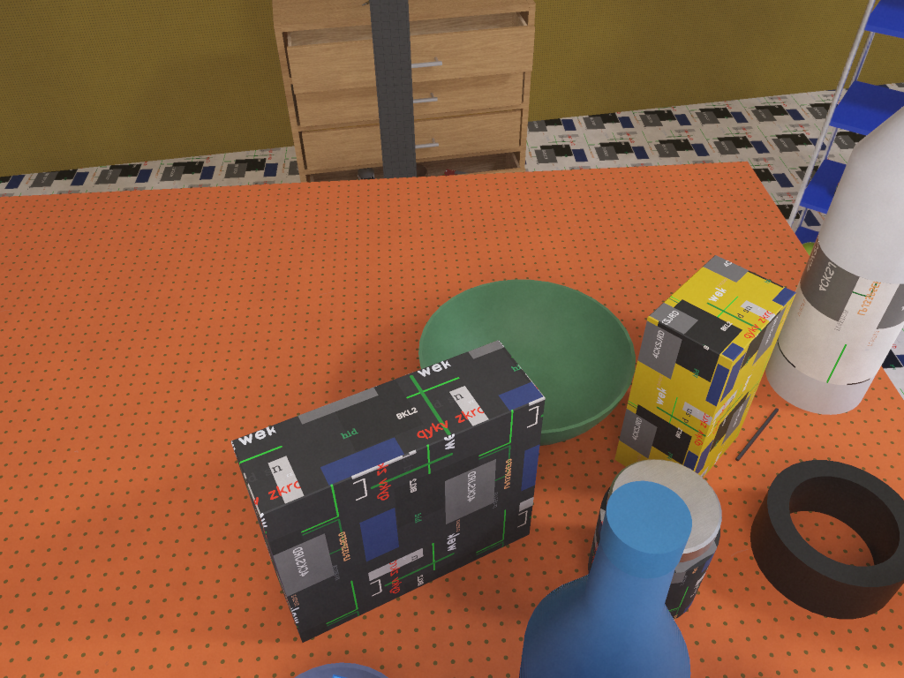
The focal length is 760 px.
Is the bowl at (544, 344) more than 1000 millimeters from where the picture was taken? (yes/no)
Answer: no
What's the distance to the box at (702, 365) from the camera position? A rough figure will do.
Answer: 529 millimeters
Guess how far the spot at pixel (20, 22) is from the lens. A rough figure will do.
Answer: 2331 millimeters
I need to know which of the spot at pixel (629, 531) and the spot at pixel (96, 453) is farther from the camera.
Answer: the spot at pixel (96, 453)
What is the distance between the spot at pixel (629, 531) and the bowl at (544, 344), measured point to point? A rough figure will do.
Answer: 476 millimeters
